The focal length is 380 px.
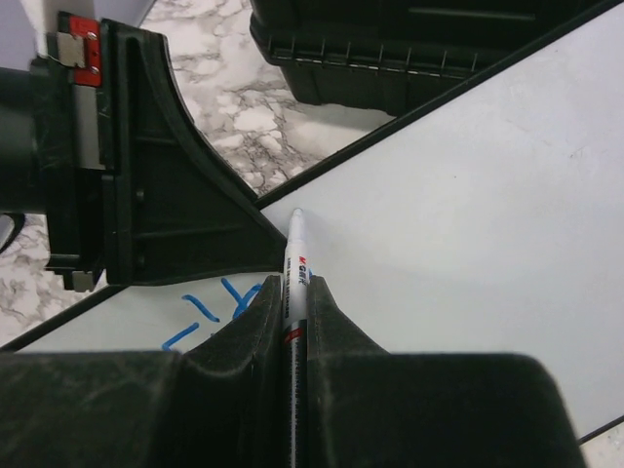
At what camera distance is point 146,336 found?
20.2cm

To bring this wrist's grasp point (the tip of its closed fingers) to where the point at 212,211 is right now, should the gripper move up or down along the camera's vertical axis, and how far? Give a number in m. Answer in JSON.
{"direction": "up", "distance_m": 0.031}

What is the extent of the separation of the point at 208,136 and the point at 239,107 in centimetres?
5.5

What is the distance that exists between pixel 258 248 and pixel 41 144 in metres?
0.095

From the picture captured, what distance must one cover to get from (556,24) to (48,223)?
34.0cm

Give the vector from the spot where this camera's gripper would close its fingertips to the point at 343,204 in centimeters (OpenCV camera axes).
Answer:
(2.1, -3.6, 5.0)

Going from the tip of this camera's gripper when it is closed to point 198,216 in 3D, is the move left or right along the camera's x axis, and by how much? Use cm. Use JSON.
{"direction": "left", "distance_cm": 4.5}

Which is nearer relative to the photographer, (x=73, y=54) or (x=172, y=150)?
(x=73, y=54)

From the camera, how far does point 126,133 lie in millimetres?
137

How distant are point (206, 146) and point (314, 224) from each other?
65 mm

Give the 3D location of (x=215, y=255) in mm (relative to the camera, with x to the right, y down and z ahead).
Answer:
(-46, 9, 180)

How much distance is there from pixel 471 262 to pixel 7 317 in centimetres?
53.9

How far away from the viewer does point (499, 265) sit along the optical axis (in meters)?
0.228

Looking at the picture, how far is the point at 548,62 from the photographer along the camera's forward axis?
0.198 m

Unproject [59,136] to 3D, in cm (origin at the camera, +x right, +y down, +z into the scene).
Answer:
(-8.5, -3.3, 12.7)

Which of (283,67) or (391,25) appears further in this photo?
(283,67)

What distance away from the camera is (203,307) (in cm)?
20.3

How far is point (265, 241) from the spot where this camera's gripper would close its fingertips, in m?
0.044

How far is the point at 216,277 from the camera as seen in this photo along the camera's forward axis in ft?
0.655

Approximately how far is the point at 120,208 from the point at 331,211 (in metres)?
0.098

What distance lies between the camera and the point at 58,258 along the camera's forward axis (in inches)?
5.50

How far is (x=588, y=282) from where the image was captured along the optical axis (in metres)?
0.243

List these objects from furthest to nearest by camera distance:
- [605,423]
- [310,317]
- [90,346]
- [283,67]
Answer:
[283,67], [605,423], [90,346], [310,317]

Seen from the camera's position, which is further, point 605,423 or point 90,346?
point 605,423

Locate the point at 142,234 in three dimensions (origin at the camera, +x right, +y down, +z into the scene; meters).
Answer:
(-0.070, -0.001, 0.156)

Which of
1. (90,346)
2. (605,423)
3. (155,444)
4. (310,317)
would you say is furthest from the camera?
(605,423)

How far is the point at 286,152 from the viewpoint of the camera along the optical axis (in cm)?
46.3
